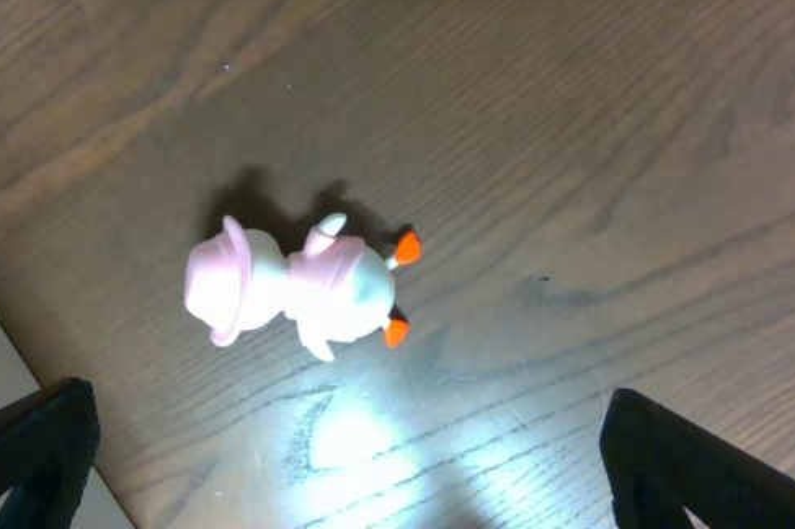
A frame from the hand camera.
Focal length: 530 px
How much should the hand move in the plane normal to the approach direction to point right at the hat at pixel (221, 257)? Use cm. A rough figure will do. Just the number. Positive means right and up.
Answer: (-6, -5)
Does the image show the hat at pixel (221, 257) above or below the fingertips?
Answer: above
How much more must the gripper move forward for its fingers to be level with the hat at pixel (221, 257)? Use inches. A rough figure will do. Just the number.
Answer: 6
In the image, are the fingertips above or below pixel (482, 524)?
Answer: above
